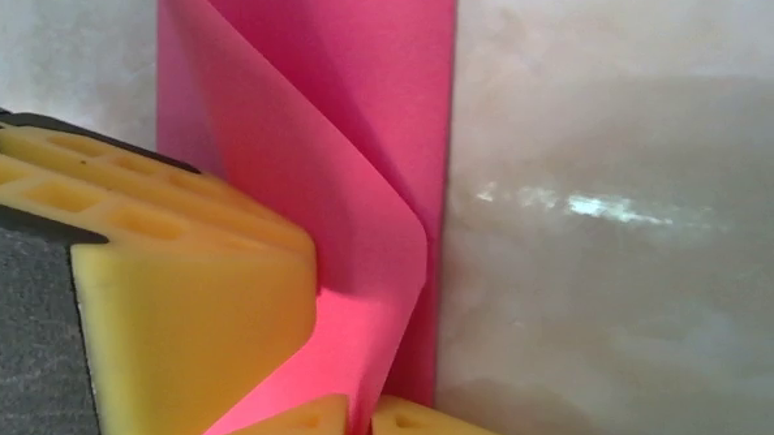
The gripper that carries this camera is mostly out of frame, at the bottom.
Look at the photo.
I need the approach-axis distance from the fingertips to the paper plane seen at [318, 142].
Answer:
1.1 in ahead.
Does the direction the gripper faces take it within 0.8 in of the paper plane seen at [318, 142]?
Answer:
No
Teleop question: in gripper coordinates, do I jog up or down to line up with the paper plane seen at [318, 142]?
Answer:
Go up.
